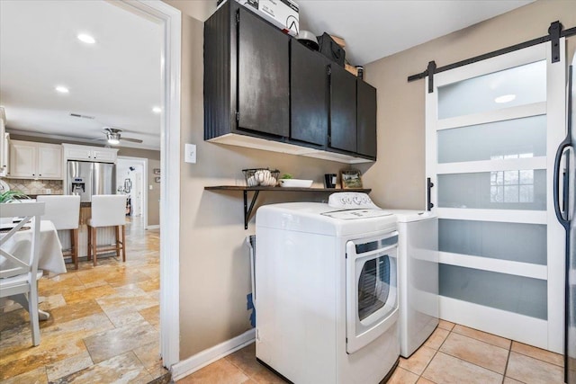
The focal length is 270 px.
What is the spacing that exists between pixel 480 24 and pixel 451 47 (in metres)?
0.23

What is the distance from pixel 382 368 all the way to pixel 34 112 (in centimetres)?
589

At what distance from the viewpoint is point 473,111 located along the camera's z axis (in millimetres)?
2252

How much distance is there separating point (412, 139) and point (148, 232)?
6591mm

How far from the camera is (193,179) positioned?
1.64 metres

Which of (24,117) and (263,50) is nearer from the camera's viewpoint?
(263,50)

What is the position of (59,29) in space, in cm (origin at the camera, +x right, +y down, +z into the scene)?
(-185, -132, 215)

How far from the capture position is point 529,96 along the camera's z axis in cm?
200

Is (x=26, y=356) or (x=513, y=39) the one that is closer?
(x=26, y=356)

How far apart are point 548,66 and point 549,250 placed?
1.31m

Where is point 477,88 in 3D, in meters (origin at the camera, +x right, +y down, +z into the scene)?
(1.60, -0.87, 2.24)

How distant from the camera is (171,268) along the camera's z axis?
5.05ft

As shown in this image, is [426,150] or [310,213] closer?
[310,213]

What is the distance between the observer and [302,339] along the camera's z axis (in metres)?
1.39

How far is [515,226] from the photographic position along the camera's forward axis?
80.7 inches

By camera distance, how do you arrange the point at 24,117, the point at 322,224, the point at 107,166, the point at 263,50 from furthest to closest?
the point at 107,166 → the point at 24,117 → the point at 263,50 → the point at 322,224

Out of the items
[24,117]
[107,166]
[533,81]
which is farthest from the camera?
[107,166]

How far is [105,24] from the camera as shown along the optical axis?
2.12 metres

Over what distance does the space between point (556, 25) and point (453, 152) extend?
1037 millimetres

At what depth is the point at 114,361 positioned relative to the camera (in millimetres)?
1639

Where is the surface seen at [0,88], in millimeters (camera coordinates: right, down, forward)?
(-3572, -1286, 3299)

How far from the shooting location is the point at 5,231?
2.05 m

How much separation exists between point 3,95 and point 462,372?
18.8ft
